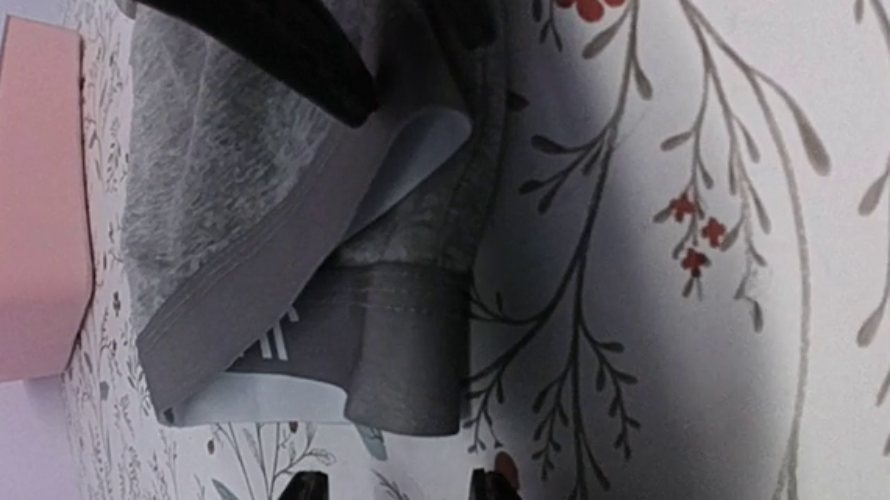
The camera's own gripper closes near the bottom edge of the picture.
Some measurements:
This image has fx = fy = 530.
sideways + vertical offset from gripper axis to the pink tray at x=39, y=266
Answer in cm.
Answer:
It's 24.8 centimetres to the left and 6.9 centimetres down.
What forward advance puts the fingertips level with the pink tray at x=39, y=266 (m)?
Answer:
Estimated 0.205 metres.
